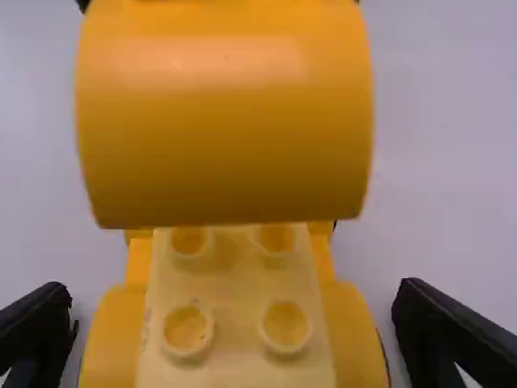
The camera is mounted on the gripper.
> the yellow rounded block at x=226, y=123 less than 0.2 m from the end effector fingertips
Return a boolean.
true
